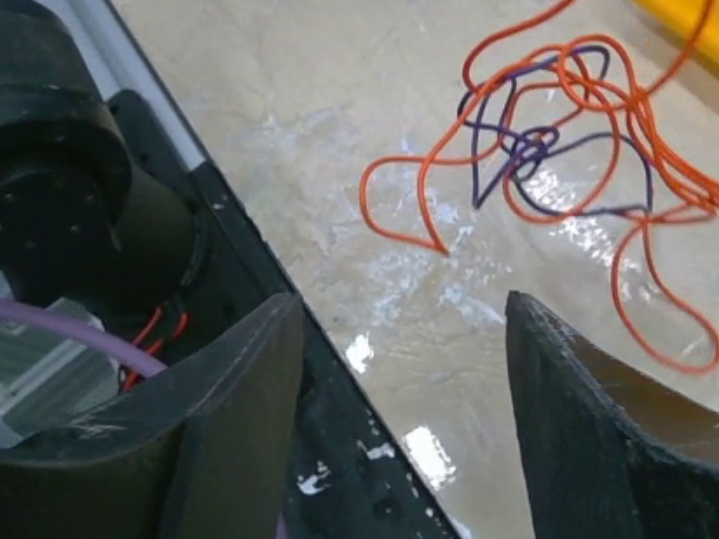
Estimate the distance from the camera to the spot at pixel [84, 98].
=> 21.6 centimeters
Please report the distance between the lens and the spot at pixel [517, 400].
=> 13.0 centimeters
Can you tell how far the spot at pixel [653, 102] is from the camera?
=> 27.7 centimeters
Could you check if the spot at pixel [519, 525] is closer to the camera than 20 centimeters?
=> nope
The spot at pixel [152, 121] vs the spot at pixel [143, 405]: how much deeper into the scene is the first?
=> 27.7 centimeters
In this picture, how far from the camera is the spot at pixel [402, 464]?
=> 26.8 centimeters
